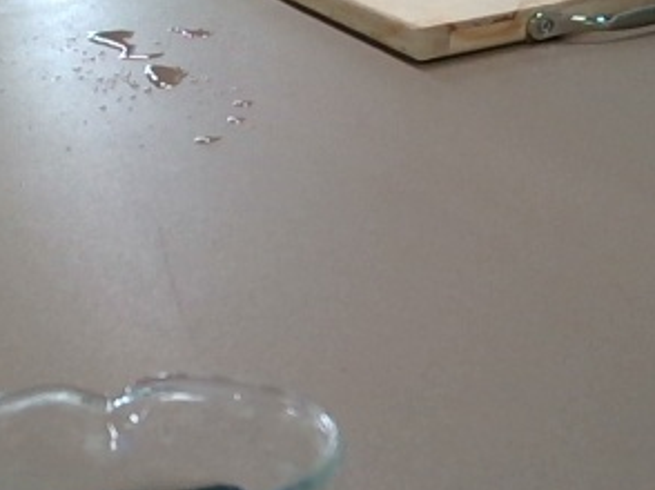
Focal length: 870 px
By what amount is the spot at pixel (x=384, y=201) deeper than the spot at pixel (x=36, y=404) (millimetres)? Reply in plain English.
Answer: Approximately 138 mm.
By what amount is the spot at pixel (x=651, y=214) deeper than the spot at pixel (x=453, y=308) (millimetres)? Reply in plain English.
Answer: Approximately 42 mm.
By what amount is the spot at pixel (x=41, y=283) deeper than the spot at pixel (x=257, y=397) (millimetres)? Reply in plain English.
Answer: Approximately 91 mm.
